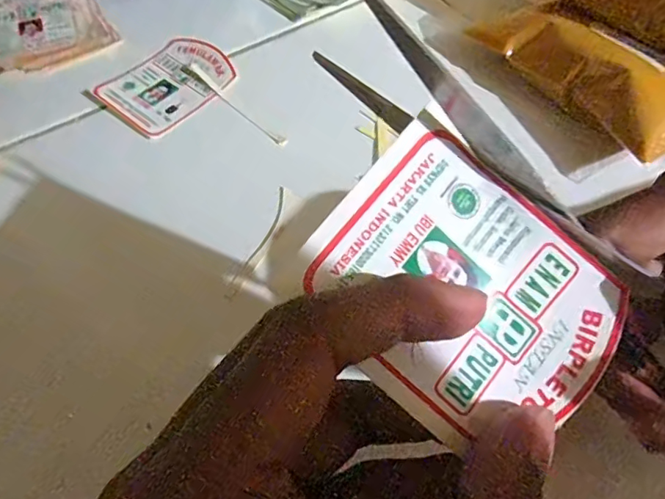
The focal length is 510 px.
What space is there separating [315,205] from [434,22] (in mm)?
164

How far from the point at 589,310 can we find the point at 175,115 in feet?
0.769

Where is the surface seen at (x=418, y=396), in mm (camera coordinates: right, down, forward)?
(20, 34, 118)

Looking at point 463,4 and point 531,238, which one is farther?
point 463,4

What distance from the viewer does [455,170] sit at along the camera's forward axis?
126 millimetres

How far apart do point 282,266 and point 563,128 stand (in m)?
0.168

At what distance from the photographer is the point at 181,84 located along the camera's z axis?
291 mm

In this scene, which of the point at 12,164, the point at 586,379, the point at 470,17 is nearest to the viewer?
the point at 586,379

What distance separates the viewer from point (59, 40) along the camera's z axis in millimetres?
299

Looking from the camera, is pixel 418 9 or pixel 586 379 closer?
pixel 586 379

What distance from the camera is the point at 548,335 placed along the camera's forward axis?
4.96 inches

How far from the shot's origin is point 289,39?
0.321 metres

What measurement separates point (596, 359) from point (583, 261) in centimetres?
2.4

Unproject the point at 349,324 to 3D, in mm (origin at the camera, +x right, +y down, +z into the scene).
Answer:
(4, 17, 113)

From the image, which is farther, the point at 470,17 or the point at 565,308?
the point at 470,17

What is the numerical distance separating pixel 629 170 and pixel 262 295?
0.614 feet

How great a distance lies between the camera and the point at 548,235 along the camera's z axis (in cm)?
12.7

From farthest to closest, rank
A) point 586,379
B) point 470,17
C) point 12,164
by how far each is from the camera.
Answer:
1. point 470,17
2. point 12,164
3. point 586,379

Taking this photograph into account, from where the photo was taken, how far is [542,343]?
126mm

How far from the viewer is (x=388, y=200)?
122mm

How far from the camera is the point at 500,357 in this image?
0.124 m

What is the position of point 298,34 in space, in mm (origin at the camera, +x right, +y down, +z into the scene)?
(-22, -137, 320)

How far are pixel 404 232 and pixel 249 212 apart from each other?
0.711ft
